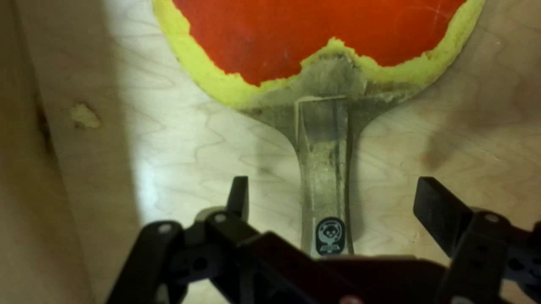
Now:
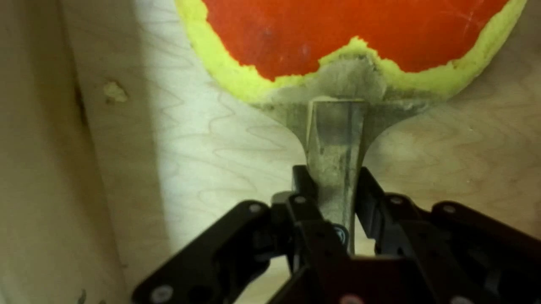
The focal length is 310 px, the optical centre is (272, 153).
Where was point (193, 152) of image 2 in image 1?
[177, 183]
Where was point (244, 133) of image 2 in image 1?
[235, 162]
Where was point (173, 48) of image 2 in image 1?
[152, 65]
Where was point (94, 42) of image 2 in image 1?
[58, 58]
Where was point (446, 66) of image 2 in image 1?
moved
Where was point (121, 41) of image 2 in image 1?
[90, 57]
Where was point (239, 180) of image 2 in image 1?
hidden
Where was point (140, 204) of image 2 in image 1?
[116, 240]
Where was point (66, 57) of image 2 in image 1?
[26, 75]
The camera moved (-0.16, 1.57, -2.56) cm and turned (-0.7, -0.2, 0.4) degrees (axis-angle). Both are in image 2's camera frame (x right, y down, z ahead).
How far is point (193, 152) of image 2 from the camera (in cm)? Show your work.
Same point in image 1: (177, 183)
Lens distortion: small
Without the rotation = (177, 183) rotated by (0.7, 0.2, -0.4) degrees = (178, 180)
Shift in y = 180 − 152 = 28 px
Pixels from centre = 180 − 153 = 27 px
Depth = (focal length × move down − pixels from centre × move ahead) ÷ shift = (310 × 1.57 − 27 × (-2.56)) ÷ 28 = (486.7 − (-69.12)) ÷ 28 = 555.82 ÷ 28 = 19.9 cm
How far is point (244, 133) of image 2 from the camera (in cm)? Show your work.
Same point in image 1: (235, 162)
Lens distortion: small
Without the rotation = (235, 162) rotated by (0.7, 0.2, -0.4) degrees = (236, 158)
Shift in y = 158 − 133 = 25 px
Pixels from centre = 158 − 153 = 5 px
Depth = (focal length × move down − pixels from centre × move ahead) ÷ shift = (310 × 1.57 − 5 × (-2.56)) ÷ 25 = (486.7 − (-12.8)) ÷ 25 = 499.5 ÷ 25 = 20.0 cm
